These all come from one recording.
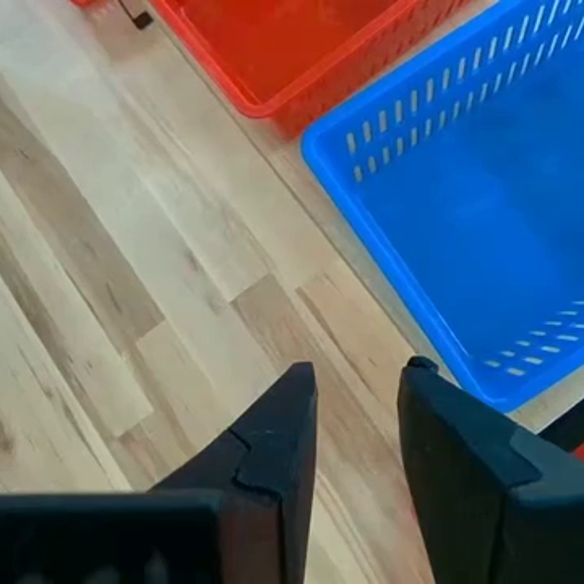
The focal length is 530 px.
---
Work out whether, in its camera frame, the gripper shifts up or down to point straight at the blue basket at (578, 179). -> Head up to aim at the blue basket at (578, 179).
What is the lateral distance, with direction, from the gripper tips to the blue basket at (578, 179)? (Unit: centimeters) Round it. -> About 10 cm to the right.
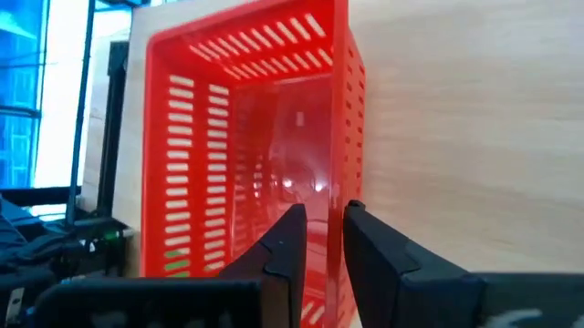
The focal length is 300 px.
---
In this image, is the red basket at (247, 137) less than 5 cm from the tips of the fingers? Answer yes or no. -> No
